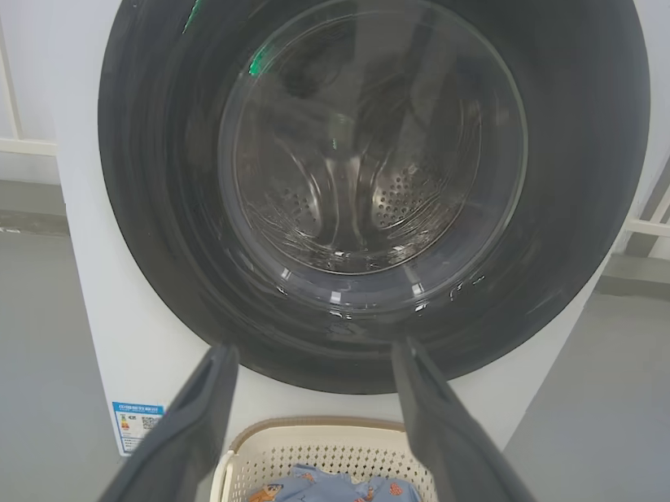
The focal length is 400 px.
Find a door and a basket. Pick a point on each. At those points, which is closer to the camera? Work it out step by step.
Door: pixel (172, 158), depth ≈ 35.1 cm
Basket: pixel (327, 430), depth ≈ 53.8 cm
Depths: 35.1 < 53.8
Closer: door
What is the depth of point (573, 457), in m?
0.69
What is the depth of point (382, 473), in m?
0.56
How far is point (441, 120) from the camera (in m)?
0.39
